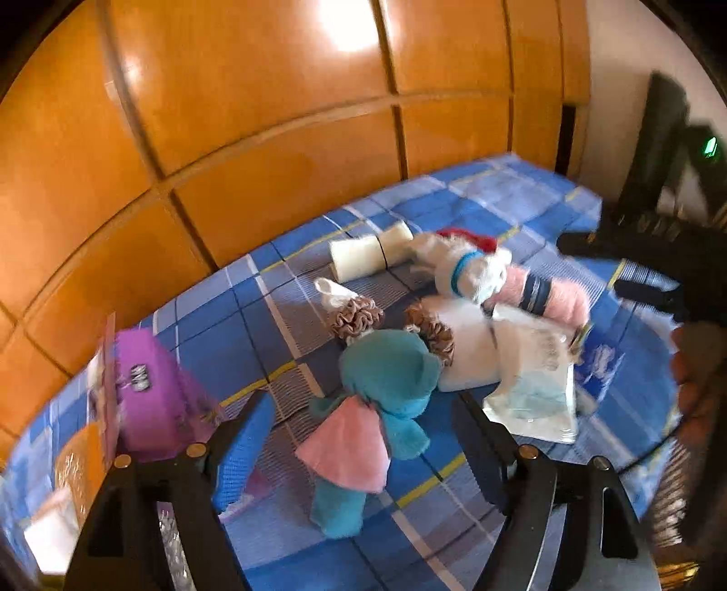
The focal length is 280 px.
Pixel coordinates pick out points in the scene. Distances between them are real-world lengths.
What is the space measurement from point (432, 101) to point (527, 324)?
454 mm

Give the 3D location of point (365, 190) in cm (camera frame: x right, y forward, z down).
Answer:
(0.6, 46.7, -22.8)

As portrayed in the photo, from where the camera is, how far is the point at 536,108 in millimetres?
523

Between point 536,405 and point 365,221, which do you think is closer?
point 536,405

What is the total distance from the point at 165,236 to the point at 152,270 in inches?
2.37

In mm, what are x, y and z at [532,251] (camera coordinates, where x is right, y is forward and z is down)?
(224, 312, -86)

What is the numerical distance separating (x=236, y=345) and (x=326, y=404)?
131mm

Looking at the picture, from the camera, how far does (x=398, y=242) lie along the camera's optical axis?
1.040 feet

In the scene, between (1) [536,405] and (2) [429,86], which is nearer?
(1) [536,405]

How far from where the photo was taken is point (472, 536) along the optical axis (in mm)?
141

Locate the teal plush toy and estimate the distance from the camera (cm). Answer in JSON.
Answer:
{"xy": [386, 387], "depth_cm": 17.2}

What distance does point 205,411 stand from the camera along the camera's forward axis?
169mm

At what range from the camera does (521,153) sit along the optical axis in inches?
24.31

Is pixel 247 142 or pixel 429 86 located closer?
pixel 247 142

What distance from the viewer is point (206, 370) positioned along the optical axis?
26.8 cm

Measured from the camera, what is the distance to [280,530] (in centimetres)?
16.1

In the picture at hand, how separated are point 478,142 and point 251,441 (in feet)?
2.29

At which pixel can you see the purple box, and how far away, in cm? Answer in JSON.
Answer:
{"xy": [155, 400], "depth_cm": 11.3}

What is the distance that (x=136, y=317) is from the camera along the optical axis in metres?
0.36
